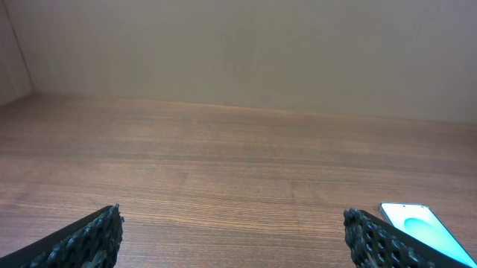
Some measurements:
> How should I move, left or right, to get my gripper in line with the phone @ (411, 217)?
Right
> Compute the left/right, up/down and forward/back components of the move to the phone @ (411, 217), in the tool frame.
9.3 inches right; 6.8 inches down; 6.8 inches forward
